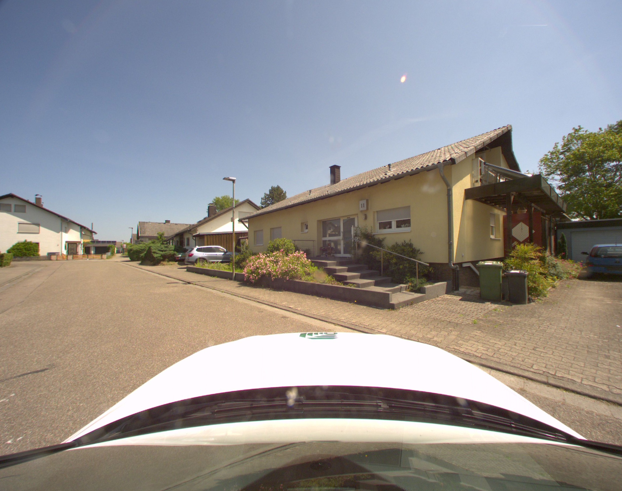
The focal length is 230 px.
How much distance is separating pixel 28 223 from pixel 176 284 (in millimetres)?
43575

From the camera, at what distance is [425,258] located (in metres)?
8.33

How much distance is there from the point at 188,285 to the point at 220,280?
1409 millimetres

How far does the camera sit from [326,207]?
490 inches

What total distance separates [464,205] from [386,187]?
2.88 m

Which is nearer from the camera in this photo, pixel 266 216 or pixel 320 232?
pixel 320 232

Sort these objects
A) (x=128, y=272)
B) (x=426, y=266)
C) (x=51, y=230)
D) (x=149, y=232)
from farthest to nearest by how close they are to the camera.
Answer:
1. (x=149, y=232)
2. (x=51, y=230)
3. (x=128, y=272)
4. (x=426, y=266)

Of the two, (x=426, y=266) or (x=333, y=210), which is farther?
(x=333, y=210)

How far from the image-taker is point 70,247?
133 feet

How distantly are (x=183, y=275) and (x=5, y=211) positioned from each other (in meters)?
41.7

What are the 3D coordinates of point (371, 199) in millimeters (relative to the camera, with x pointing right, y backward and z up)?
(2437, -10151, 1931)

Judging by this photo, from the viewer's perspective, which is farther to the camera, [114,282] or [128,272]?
[128,272]

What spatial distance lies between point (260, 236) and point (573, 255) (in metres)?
20.2

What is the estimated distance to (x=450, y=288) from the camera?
25.2 feet

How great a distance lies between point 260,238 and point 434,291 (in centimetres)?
1444

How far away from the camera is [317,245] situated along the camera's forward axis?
13072mm

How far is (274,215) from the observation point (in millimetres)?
16756

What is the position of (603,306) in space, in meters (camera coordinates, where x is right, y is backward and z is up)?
(6.87, -5.55, -1.48)

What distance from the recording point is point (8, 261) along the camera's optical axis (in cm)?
2061

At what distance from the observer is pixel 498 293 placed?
20.9 feet

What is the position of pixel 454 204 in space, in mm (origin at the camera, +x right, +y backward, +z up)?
(4627, -7763, 1293)

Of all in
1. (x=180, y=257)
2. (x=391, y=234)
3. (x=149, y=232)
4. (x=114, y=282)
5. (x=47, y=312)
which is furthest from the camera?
(x=149, y=232)

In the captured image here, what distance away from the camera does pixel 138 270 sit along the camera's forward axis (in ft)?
58.0
